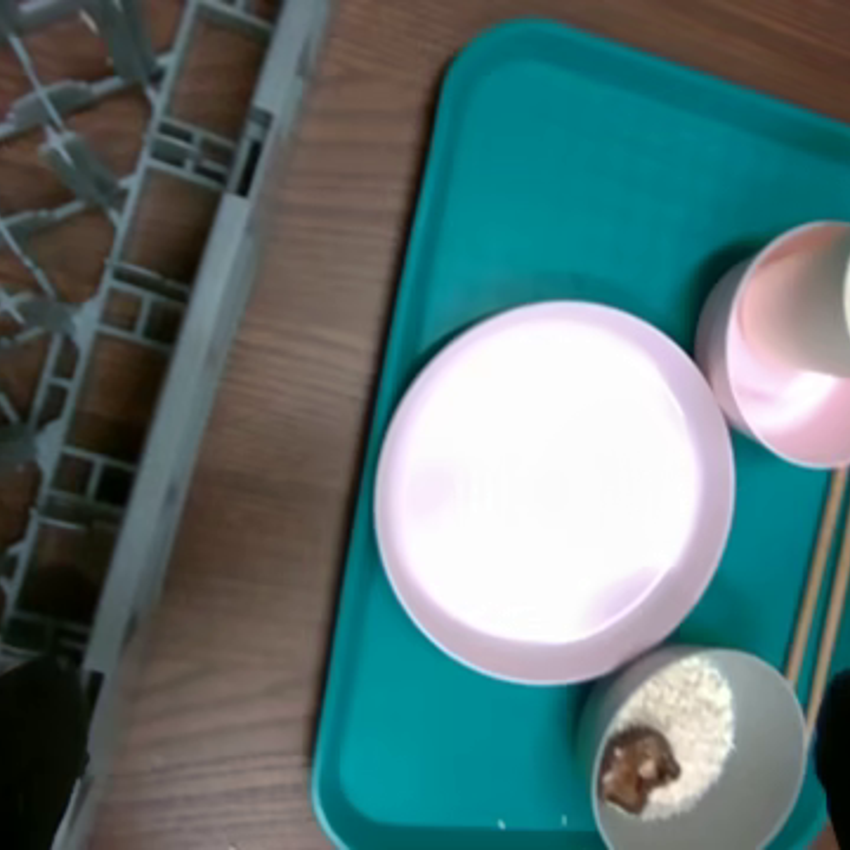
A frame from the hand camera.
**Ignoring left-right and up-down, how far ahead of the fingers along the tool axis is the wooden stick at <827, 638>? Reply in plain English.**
To be level with the wooden stick at <827, 638>, the gripper must still advance 27.2 cm.

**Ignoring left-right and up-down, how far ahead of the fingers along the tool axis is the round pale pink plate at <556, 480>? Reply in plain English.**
To be level with the round pale pink plate at <556, 480>, the gripper must still advance 26.3 cm.

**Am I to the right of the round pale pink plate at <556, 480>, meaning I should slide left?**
No.

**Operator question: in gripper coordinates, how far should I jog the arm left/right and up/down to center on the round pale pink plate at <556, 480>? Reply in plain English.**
The in-plane displacement from the gripper axis to the round pale pink plate at <556, 480> amounts to 5.1 cm to the right and 12.1 cm down.

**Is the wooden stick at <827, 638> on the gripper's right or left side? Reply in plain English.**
The wooden stick at <827, 638> is positioned to the gripper's right.

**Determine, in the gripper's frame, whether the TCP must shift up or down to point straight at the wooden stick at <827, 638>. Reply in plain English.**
To aim directly at the wooden stick at <827, 638>, the end effector must shift, in its own frame, down.

